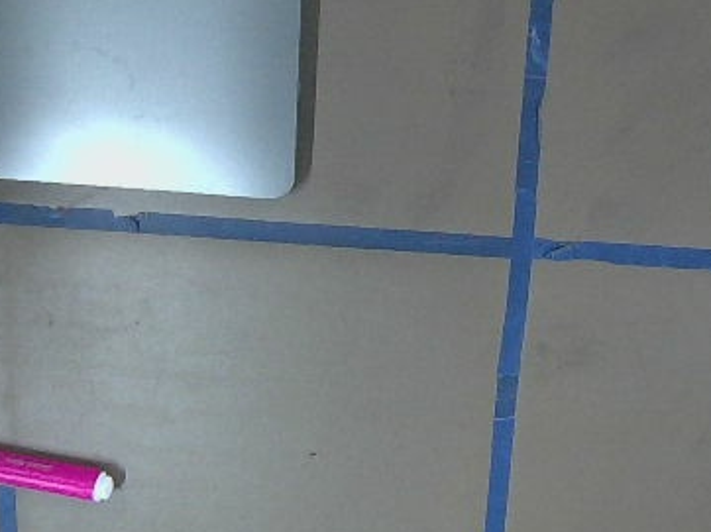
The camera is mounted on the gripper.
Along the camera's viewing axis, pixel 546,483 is 17.4 in out.
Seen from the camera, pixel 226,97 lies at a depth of 16.3 in.
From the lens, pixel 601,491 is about 17.3 in away.
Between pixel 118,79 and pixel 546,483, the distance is 10.9 in.
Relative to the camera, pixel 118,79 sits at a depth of 16.4 in.
